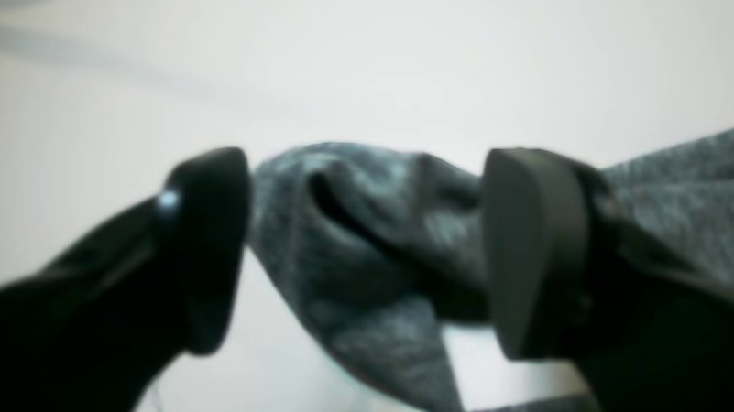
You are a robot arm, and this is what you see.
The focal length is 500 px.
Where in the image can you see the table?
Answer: (417, 13)
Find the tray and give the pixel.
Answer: Tray not found
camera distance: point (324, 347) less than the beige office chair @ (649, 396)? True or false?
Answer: Can't see any beige office chair
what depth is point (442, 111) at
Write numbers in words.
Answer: Eight inches
